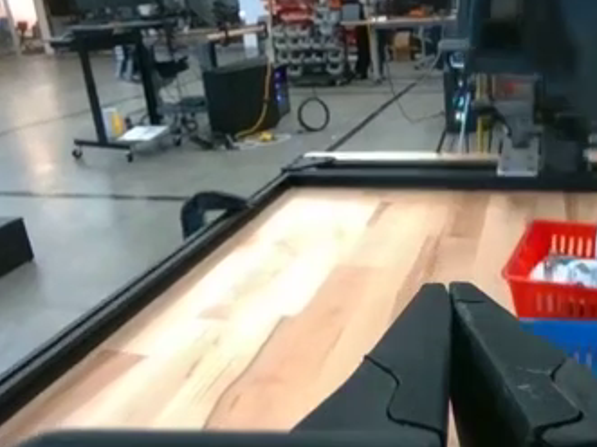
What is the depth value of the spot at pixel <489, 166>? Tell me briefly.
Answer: From where the picture was taken, the spot at pixel <489, 166> is about 29.5 in away.
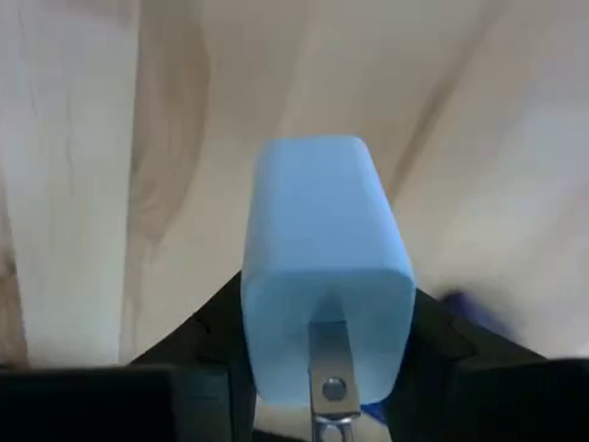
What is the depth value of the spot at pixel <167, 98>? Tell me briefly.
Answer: From where the picture was taken, the spot at pixel <167, 98> is about 4.7 in away.
